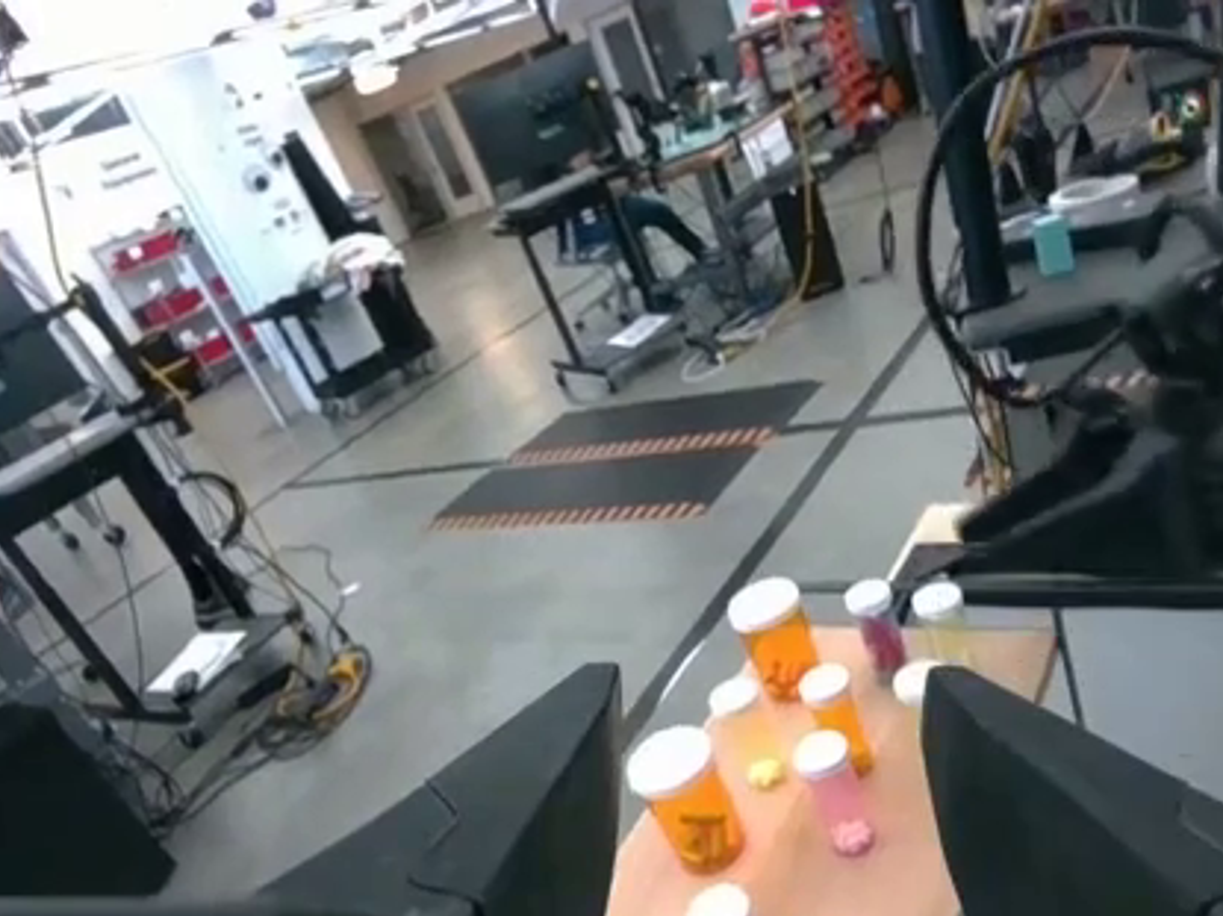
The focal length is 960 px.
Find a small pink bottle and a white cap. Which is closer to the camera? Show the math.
Small pink bottle: pixel (820, 755), depth: about 45.5 cm
White cap: pixel (761, 605), depth: about 57.4 cm
Depths: 45.5 < 57.4
Closer to the camera: small pink bottle
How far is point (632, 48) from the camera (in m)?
4.54
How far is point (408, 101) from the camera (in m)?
5.83
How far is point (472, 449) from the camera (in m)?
4.65
